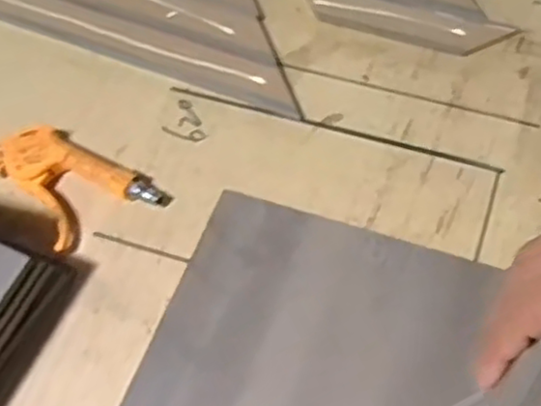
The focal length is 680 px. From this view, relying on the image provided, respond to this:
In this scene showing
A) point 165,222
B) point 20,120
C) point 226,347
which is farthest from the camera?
point 20,120

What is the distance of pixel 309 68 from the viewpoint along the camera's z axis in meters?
0.628

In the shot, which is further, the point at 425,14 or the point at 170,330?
the point at 425,14

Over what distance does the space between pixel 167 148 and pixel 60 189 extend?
0.314ft

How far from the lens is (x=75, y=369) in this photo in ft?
1.803

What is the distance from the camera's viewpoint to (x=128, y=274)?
573 millimetres

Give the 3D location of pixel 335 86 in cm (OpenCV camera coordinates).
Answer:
(6.0, -10.6, 61.6)

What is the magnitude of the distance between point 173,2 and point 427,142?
28.7 centimetres

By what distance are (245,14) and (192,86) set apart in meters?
0.092

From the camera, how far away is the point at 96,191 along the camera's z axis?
61.1cm

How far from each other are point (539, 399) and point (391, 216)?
309 mm

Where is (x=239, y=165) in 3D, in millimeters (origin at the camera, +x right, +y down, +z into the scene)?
(-25, -32, 596)

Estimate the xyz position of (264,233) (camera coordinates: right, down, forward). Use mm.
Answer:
(-4, 25, 562)

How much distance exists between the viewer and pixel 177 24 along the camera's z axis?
2.182 ft

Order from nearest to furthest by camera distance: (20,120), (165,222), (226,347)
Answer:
(226,347) → (165,222) → (20,120)

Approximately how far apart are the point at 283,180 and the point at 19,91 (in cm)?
26.6

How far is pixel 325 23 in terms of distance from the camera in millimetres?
645

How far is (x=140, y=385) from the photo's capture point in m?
0.524

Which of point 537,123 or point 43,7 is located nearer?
point 537,123

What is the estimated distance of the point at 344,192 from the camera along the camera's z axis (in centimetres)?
56.9

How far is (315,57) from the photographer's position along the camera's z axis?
2.072 ft

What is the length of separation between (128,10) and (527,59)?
38.2cm

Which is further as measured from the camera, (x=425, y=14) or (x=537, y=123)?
(x=425, y=14)
